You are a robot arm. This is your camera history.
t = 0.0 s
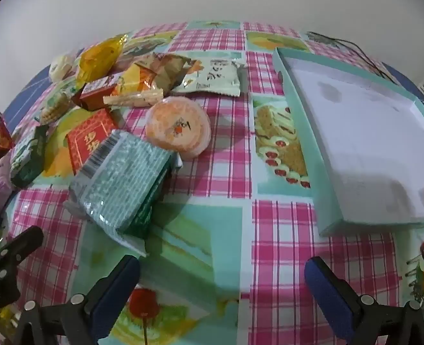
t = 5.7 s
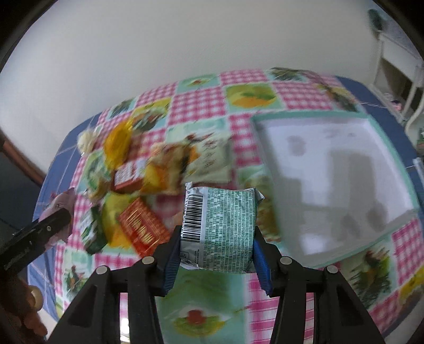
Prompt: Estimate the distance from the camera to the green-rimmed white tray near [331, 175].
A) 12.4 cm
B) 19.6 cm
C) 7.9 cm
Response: B)

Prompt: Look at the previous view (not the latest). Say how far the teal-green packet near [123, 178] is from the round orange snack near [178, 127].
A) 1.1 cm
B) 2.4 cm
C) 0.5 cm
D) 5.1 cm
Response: D)

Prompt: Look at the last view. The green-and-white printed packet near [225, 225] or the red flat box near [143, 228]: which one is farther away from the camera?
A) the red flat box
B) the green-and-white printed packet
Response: A)

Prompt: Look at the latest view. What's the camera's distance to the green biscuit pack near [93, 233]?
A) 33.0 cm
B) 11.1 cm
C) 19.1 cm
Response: C)

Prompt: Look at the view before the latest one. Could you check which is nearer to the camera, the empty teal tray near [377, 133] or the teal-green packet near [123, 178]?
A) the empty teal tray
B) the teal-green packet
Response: B)

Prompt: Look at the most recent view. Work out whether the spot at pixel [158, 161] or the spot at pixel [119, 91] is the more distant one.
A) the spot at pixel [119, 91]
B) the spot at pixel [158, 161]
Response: A)

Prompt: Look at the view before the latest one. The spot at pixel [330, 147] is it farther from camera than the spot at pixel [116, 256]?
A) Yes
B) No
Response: A)

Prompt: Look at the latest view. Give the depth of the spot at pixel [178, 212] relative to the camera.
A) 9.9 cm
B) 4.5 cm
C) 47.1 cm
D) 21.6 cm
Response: D)

